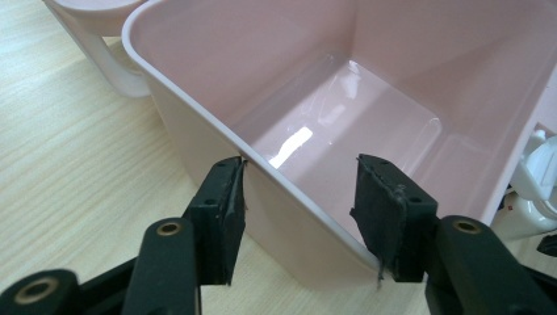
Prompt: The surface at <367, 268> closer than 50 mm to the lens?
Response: No

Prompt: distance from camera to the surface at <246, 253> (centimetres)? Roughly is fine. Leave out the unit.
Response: 20

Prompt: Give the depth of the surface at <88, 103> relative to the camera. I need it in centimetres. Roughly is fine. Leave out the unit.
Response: 25

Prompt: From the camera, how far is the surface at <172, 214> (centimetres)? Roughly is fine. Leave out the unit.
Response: 21

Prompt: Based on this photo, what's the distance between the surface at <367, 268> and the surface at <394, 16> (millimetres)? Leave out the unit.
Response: 242

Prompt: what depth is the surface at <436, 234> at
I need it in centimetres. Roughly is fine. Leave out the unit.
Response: 7

